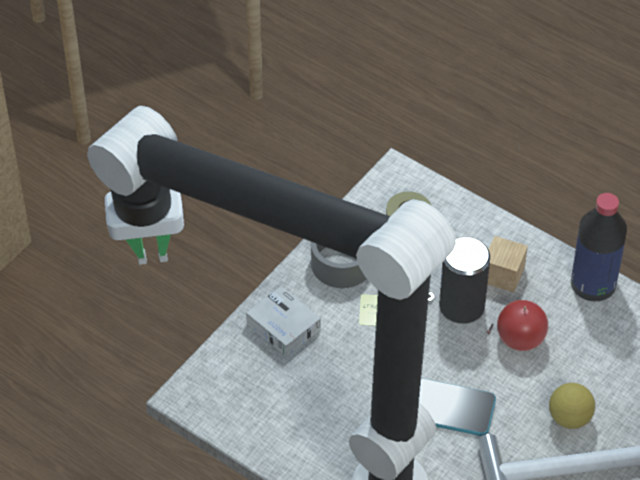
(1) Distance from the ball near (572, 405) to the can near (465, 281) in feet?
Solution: 0.7 ft
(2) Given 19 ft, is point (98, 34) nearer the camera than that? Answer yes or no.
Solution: yes
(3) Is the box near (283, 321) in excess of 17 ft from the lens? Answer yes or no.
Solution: no
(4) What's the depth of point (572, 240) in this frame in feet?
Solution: 13.0 ft
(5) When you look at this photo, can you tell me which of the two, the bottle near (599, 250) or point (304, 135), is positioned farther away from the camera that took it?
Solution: point (304, 135)
